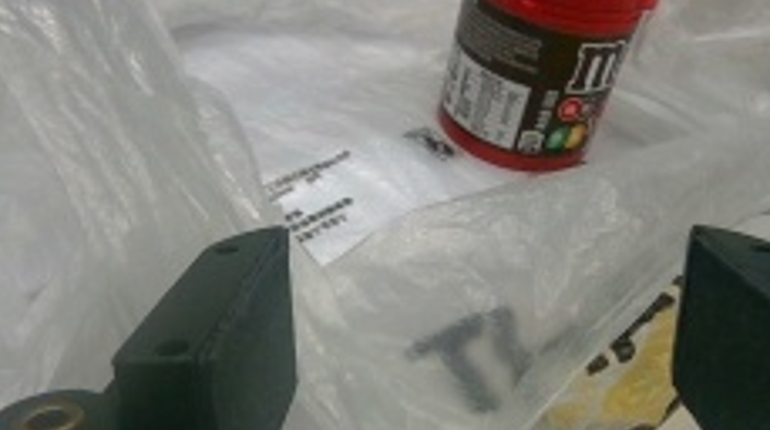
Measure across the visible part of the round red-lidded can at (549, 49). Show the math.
Physical span ≈ 6.1 cm
Edges: (457, 19), (617, 72)
Apparent span = √((617 - 457)² + (72 - 19)²) = 169 px
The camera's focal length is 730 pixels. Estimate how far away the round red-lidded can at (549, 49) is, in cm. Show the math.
Depth = focal length × physical span / apparent span = 730 × 6.1 / 169 = 26.3 cm
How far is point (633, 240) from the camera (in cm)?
16.3
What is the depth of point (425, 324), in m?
0.145
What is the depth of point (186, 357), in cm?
7.0
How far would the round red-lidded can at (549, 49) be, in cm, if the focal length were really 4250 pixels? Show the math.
Depth = focal length × physical span / apparent span = 4250 × 6.1 / 169 = 153.4 cm
